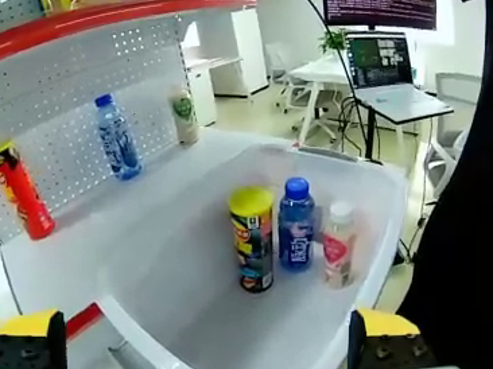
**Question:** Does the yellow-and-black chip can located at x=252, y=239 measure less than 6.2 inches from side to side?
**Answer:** yes

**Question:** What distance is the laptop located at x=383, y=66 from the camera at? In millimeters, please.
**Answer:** 876

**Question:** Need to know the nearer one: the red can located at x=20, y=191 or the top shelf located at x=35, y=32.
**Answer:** top shelf

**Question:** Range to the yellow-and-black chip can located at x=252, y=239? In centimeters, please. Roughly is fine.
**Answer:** 44

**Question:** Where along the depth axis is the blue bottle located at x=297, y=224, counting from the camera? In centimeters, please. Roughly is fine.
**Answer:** 46

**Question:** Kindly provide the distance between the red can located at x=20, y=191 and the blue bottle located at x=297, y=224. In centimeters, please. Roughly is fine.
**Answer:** 51

